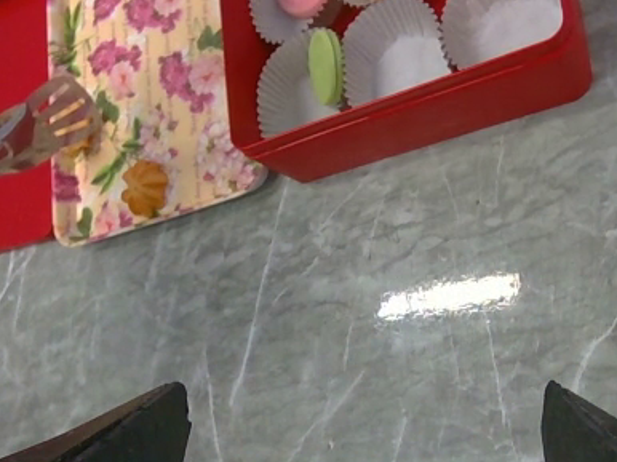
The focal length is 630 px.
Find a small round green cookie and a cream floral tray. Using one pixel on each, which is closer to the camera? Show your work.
Small round green cookie: at (326, 50), depth ~ 37.9 cm
Cream floral tray: at (135, 21), depth ~ 49.8 cm
Comparison: 37.9 < 49.8
Answer: small round green cookie
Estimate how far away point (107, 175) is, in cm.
50.2
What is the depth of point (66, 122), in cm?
44.0
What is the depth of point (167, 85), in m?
0.478
